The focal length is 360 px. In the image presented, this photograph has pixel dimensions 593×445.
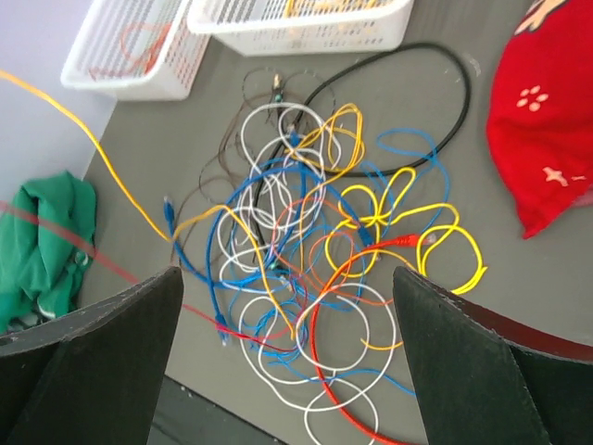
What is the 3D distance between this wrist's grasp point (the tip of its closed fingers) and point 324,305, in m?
0.299

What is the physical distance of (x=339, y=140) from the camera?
0.496m

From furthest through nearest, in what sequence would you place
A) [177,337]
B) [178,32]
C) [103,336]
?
[178,32] > [177,337] > [103,336]

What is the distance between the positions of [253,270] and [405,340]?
37.3 cm

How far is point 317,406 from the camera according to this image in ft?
1.334

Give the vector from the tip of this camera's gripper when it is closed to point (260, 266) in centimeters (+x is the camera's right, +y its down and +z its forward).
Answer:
(-4.3, 3.4, 33.3)

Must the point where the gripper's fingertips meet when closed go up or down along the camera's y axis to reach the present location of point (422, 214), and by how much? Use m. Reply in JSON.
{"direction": "up", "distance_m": 0.033}

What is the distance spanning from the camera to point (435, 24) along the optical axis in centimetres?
49.0

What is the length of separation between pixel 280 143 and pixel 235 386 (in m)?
0.334

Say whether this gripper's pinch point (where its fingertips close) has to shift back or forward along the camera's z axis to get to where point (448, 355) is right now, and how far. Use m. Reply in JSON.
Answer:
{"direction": "back", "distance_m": 0.053}

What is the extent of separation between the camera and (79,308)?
0.615m

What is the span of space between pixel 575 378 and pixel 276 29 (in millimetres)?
511

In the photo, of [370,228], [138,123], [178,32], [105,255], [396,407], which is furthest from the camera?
[138,123]

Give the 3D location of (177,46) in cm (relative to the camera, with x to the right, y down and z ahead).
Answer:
(-19.0, -28.6, 57.6)

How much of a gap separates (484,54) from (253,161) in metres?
0.332

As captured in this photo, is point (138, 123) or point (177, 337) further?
point (138, 123)

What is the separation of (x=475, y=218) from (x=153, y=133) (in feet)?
1.831

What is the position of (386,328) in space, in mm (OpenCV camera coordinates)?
(100, 114, 400)

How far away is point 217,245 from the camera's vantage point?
53.0 centimetres

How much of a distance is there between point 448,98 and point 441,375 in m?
0.430

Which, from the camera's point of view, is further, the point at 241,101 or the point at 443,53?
the point at 241,101

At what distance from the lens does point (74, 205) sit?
631mm

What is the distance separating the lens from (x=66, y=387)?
0.072 m

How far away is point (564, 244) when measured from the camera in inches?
13.96

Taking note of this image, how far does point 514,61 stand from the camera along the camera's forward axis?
362 millimetres

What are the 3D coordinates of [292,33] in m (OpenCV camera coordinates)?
(-0.006, -0.265, 0.500)

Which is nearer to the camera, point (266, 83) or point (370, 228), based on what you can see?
point (370, 228)
